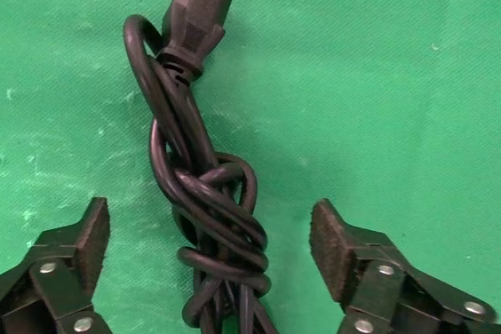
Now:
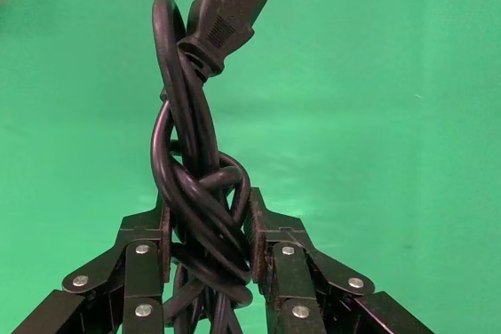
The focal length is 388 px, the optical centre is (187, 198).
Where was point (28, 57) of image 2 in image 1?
out of view
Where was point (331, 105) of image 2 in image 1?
[287, 23]
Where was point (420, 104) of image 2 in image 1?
[425, 44]
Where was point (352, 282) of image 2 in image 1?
on the gripper
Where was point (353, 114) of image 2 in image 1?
[320, 43]
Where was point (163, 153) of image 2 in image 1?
moved
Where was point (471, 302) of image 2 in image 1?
out of view
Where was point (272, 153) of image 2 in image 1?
hidden
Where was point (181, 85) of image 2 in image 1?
moved
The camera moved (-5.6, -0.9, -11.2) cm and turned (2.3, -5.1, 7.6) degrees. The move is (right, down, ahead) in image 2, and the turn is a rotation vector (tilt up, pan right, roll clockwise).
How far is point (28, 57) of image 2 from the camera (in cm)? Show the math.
In image 1: out of view, so can't triangulate
Depth ≈ 28.7 cm
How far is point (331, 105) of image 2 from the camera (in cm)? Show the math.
In image 1: (287, 23)
Lens distortion: small
With the camera's turn undone = (287, 23) rotated by (-2.3, 5.1, -7.6) degrees = (299, 23)
Parallax in y = 23 − 105 = -82 px
Pixels from centre = 23 − 198 = -175 px
Depth = (focal length × move down − pixels from centre × move ahead) ÷ parallax = (388 × (-0.9) − (-175) × (-11.2)) ÷ (-82) = (-349.2 − 1960) ÷ (-82) = -2309.2 ÷ (-82) = 28.2 cm
